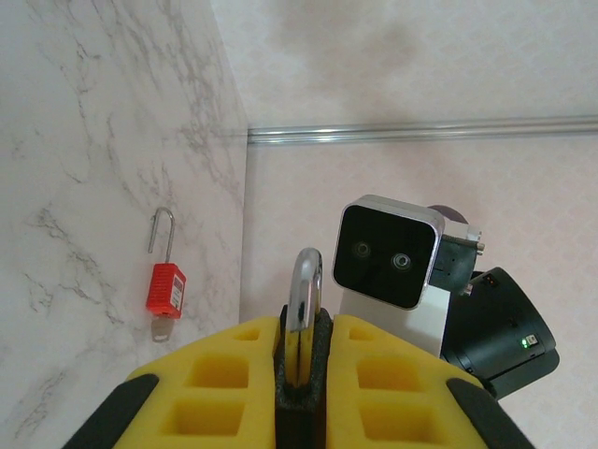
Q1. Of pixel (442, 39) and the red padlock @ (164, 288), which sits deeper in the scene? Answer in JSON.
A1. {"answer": "pixel (442, 39)"}

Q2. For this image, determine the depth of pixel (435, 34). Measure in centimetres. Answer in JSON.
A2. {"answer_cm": 62.1}

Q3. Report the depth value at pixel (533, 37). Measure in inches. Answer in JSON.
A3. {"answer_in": 24.7}

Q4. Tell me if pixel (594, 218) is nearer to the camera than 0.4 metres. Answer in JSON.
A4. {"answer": false}

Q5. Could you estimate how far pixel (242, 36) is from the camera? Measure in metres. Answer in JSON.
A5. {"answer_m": 0.636}

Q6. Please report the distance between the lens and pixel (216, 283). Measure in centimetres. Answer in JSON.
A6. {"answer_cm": 57.6}

